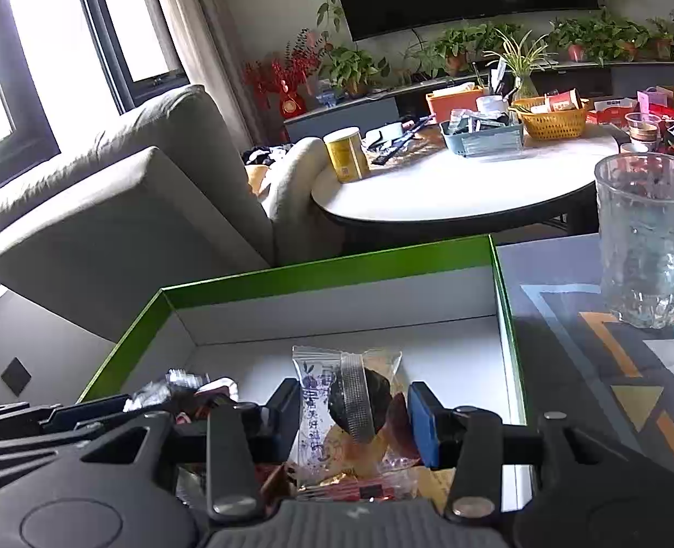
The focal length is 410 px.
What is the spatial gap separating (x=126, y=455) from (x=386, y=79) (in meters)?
2.491

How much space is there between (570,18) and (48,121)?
278.3 centimetres

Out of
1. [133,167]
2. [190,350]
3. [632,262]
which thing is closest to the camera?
[632,262]

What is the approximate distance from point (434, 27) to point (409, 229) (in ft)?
6.738

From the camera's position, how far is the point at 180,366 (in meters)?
0.343

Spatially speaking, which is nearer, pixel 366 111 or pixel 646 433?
pixel 646 433

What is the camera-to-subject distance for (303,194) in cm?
91.7

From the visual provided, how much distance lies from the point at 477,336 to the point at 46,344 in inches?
50.65

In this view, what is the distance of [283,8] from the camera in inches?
83.30

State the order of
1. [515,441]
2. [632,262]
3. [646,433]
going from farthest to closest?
[632,262], [646,433], [515,441]

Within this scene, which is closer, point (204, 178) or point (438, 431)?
point (438, 431)

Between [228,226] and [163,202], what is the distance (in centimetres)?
17.1

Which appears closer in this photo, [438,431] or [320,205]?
[438,431]

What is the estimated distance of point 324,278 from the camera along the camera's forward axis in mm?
294

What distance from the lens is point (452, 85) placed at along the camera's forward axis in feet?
6.723

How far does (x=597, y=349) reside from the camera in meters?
0.223

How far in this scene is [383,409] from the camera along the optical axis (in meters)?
0.134

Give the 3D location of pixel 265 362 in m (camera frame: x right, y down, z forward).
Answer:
(-0.058, 0.071, 0.320)

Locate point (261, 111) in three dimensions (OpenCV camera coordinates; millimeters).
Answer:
(-488, -1041, 2427)

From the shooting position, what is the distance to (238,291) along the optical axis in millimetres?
318

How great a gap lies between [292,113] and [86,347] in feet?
5.954

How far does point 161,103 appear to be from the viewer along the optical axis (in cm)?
56.2

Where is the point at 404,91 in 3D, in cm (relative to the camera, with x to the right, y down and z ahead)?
(37.3, -103.6, 211.1)
